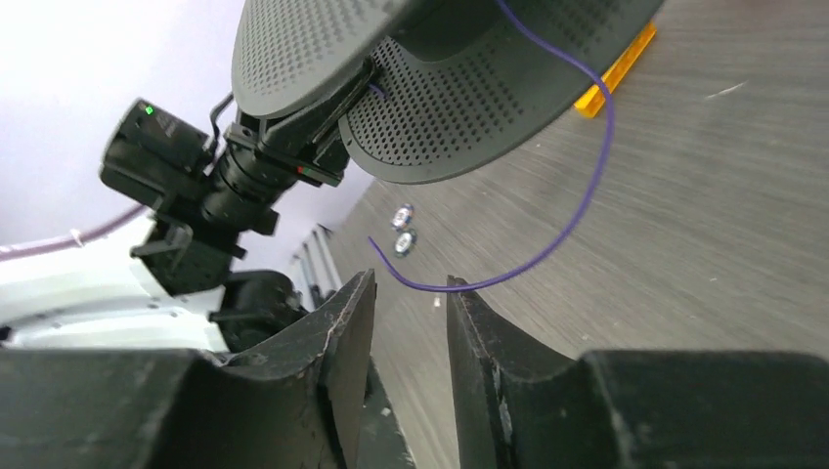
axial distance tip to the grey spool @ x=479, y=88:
0.072 metres
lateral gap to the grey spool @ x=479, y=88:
right: 0.028 metres
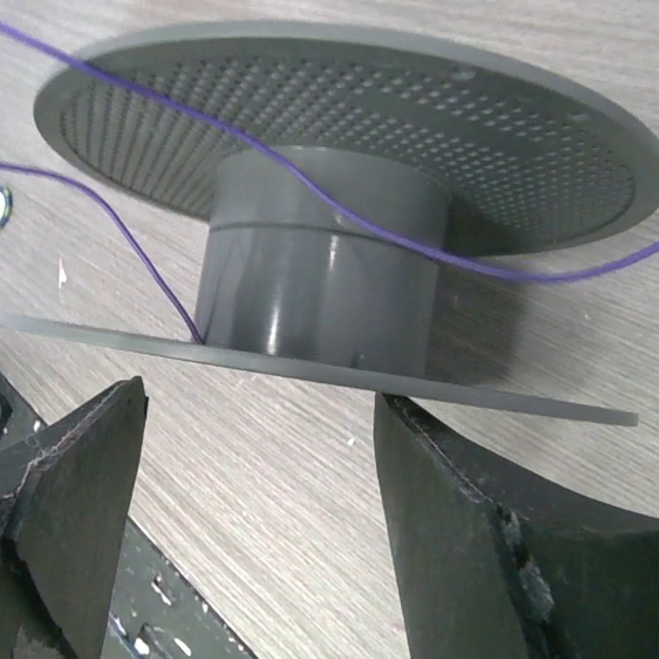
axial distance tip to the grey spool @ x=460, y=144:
0.043 metres
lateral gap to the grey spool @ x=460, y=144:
right: 0.049 metres
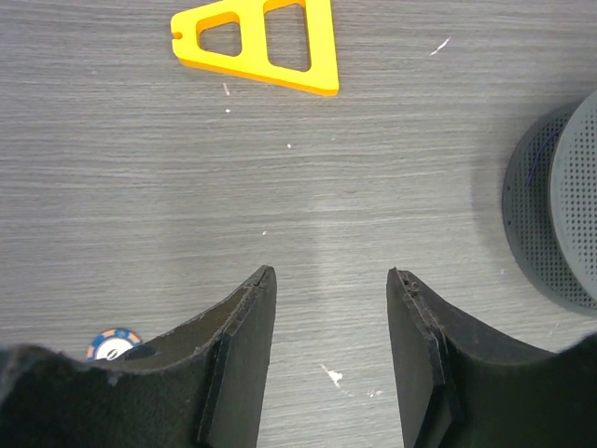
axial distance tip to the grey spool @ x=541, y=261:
0.116 metres
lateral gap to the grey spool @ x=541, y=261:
right: 0.173 metres
